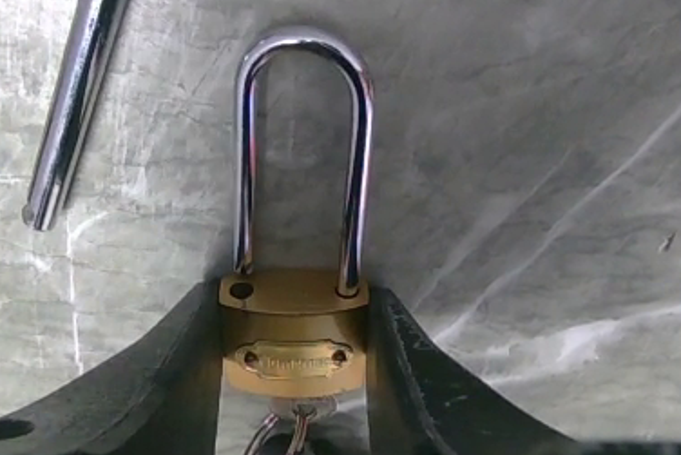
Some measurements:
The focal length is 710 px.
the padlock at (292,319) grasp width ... 2.5 cm.
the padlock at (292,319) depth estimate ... 13.9 cm.
